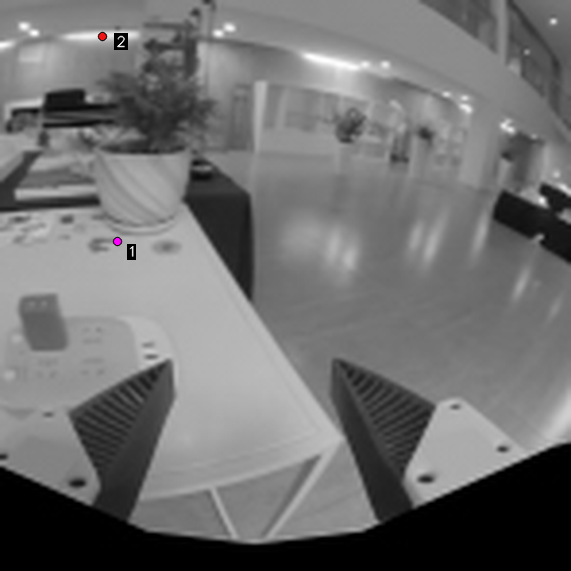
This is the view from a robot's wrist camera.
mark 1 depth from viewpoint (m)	0.5
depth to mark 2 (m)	3.4
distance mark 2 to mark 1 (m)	5.1
